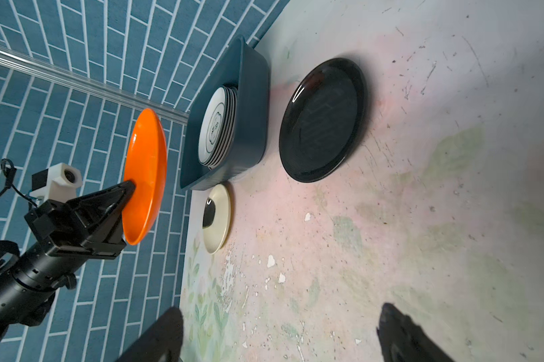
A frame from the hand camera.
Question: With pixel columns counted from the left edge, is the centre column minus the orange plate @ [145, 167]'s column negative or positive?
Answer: positive

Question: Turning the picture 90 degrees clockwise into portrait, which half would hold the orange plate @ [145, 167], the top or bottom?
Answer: top

